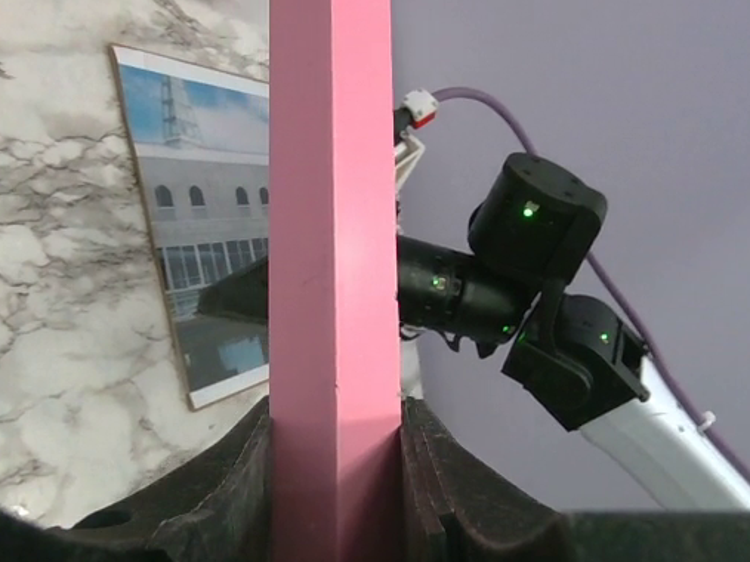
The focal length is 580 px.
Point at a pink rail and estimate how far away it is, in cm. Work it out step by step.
Pixel: (332, 197)
Edges: (272, 332), (399, 330)
Span in the image = √((399 − 272)² + (332 − 330)²) = 127 px
Physical span ≈ 2.7 cm
Depth = focal length × physical span / span in the image = 580 × 2.7 / 127 = 12.3 cm
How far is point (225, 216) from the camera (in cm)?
54.5
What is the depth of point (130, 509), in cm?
7.8
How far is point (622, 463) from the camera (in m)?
0.397
